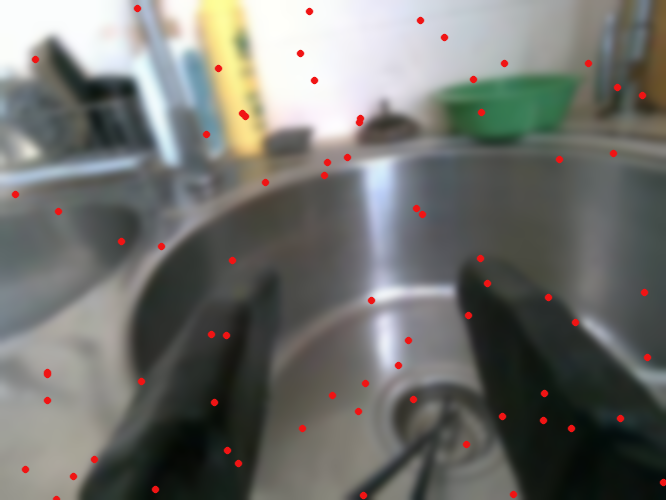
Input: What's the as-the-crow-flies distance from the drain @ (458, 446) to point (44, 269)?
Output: 473 millimeters
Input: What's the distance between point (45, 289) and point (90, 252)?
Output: 77 millimeters
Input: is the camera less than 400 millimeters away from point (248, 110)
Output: No
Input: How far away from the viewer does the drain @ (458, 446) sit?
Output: 345 millimeters
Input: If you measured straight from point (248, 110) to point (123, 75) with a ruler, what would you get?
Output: 155 millimeters
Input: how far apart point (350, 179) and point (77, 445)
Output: 332 millimeters
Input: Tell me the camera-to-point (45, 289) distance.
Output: 485 millimeters
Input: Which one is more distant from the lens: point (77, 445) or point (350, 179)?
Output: Point (350, 179)
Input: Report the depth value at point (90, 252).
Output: 468 millimeters
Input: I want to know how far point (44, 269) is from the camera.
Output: 480 millimeters
